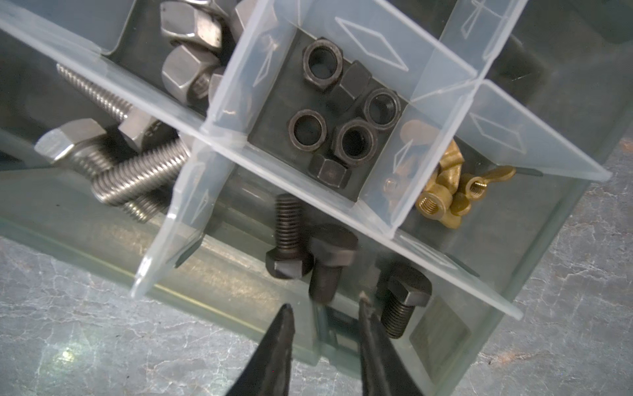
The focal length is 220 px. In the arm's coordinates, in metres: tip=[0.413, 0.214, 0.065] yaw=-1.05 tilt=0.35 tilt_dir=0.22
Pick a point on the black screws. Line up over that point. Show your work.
Black screws: at (291, 246)
Where the gripper would land: (324, 288)
Offset right in the picture ~ -0.018 m
Offset up in the picture ~ 0.019 m
Picture right, in the arm's axes = (cos(yaw), sin(yaw)) = (cos(-1.05), sin(-1.05)) = (0.498, -0.867)
Picture up, in the arm's axes = (-sin(yaw), cos(yaw)) = (0.867, 0.498)
Move = offset right * picture right + offset up * picture up = -0.018 * (0.498, -0.867) + 0.019 * (0.867, 0.498) = (0.008, 0.025) m
New position = tip + move = (0.413, 0.214) + (0.008, 0.025) = (0.421, 0.239) m
Distance to move = sqrt(0.008**2 + 0.025**2) = 0.026 m
Lined up already (within 0.02 m)? 0.026 >= 0.02, so no
